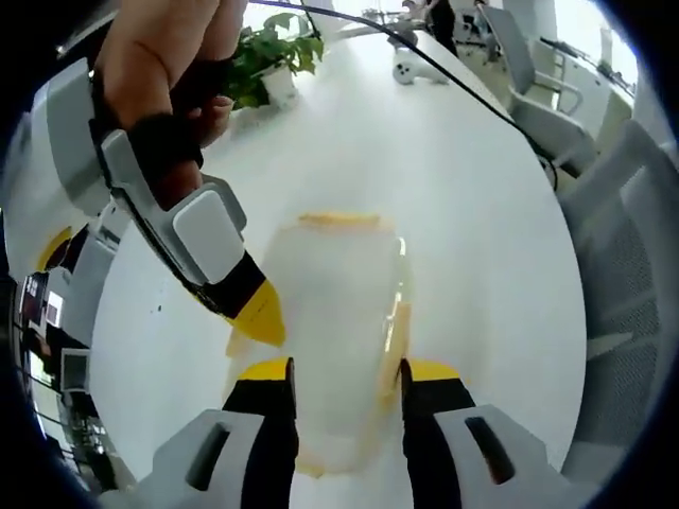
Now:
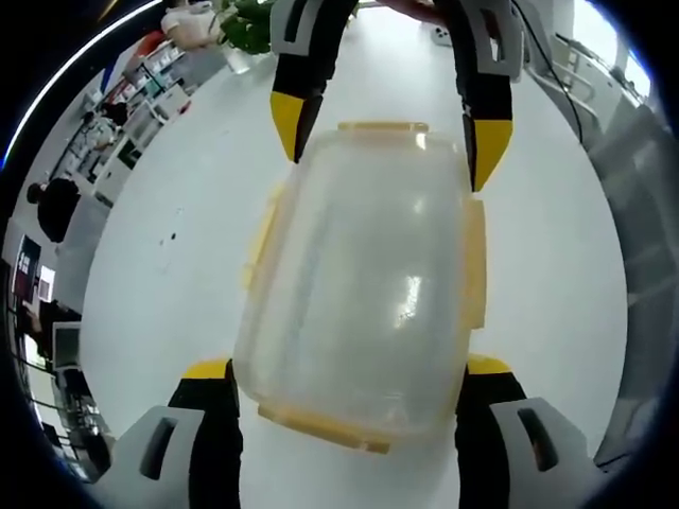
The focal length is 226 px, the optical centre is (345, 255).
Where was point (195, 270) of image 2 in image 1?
[176, 341]
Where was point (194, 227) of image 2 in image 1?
[174, 304]
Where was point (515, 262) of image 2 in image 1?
hidden
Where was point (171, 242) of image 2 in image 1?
[158, 313]
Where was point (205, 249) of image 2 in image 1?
[181, 326]
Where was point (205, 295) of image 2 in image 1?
[183, 362]
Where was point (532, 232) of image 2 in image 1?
[445, 333]
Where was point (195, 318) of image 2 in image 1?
[178, 378]
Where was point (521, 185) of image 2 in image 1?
[446, 274]
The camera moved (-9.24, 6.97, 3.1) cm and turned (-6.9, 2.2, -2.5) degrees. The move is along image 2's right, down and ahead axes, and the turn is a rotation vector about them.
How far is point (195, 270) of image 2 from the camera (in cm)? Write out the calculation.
In image 1: (176, 341)
Lens distortion: too large to triangulate
Estimated depth ≈ 22.1 cm
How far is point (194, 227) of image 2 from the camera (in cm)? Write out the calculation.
In image 1: (174, 304)
Lens distortion: too large to triangulate
Estimated depth ≈ 24.8 cm
